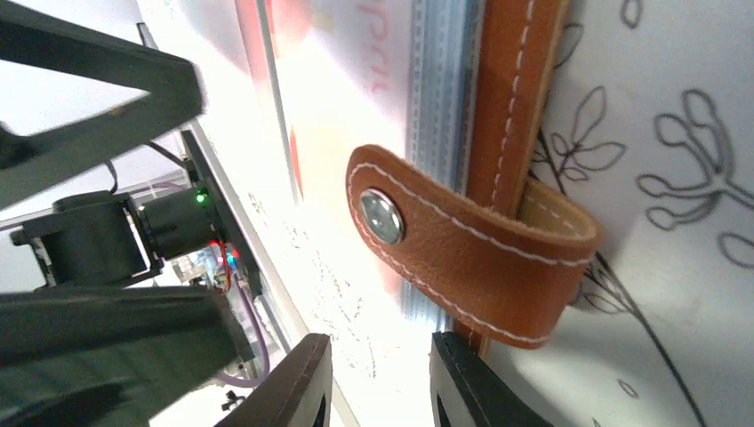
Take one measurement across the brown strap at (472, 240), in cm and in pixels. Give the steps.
True span ≈ 4.0 cm
Endpoints: (346, 180), (575, 289)
Span in pixels = √((575 - 346)² + (289 - 180)²) = 254 px
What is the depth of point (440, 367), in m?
0.081
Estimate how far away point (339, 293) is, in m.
0.166
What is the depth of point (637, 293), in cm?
5.2
